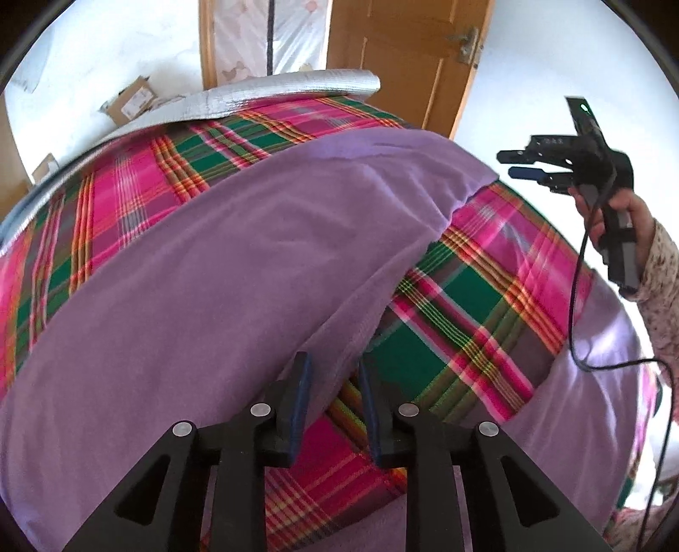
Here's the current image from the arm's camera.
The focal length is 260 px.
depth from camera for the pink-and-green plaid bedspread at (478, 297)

16.5cm

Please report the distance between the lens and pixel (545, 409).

11.4cm

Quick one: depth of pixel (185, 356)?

12.1cm

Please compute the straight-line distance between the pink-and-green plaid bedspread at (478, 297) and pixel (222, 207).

20.2cm

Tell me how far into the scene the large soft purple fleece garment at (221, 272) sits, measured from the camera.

15.2cm

